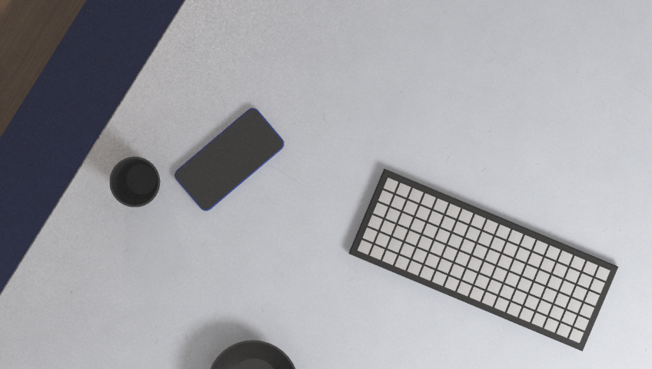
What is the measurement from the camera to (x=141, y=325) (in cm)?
280.9

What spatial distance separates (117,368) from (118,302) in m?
0.09

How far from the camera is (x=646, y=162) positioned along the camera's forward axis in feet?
9.18

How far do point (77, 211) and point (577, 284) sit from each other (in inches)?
28.10

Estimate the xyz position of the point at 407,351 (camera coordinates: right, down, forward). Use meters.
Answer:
(0.115, 0.237, 2.810)

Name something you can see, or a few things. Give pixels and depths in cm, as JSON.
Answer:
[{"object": "cup", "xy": [134, 181], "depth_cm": 279.7}, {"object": "phone", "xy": [229, 159], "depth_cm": 279.1}]

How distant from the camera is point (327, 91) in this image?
2.79 meters

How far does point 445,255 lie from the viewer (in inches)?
109.73

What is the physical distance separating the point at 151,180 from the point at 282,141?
0.19m

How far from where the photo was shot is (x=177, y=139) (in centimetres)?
279.8

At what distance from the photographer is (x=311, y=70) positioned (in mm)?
2794

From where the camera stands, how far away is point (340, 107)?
2796mm

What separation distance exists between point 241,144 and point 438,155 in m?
0.28

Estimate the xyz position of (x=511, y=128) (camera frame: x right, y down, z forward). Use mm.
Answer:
(262, -79, 2797)

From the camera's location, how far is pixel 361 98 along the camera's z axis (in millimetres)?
2796
